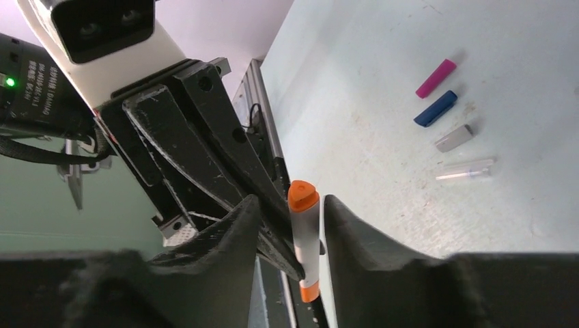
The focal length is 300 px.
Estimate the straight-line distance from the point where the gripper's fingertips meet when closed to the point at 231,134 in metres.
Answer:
0.048

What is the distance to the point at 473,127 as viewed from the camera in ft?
0.809

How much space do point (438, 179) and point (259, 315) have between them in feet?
1.237

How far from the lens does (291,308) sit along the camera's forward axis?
41.7 cm

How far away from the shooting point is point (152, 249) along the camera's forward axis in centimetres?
169.8

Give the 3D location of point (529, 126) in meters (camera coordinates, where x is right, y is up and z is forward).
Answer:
(0.173, 0.028, 0.211)

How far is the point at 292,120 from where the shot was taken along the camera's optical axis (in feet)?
1.747

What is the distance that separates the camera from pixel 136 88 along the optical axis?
5.83 inches

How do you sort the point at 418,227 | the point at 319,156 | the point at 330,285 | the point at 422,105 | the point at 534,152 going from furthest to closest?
the point at 319,156 > the point at 330,285 > the point at 422,105 > the point at 418,227 > the point at 534,152

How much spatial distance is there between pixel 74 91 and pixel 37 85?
0.68 inches

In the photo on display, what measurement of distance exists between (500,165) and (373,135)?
0.144 meters

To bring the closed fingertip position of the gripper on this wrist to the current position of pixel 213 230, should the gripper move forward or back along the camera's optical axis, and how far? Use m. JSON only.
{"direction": "back", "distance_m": 0.053}

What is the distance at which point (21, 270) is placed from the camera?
0.109 ft

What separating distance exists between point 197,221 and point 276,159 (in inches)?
14.66

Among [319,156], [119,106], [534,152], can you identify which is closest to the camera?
[119,106]

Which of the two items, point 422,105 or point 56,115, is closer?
point 56,115

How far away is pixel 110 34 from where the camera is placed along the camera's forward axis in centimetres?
13.5

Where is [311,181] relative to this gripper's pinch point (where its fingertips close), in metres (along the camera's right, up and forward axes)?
(0.029, -0.008, 0.295)

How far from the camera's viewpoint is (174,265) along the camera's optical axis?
2.49 inches

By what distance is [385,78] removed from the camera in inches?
13.72

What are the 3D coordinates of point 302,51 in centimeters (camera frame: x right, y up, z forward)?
(2.0, 21.1, 54.9)

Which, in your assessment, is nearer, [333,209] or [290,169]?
[333,209]

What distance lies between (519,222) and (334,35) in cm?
36.9

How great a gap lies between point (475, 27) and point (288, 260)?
26.4 cm

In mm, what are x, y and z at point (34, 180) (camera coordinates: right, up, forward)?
(-1210, -77, 1364)

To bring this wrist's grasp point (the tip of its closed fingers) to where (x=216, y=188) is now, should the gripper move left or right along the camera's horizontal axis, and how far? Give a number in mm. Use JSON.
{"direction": "left", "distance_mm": 38}

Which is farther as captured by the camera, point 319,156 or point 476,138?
point 319,156
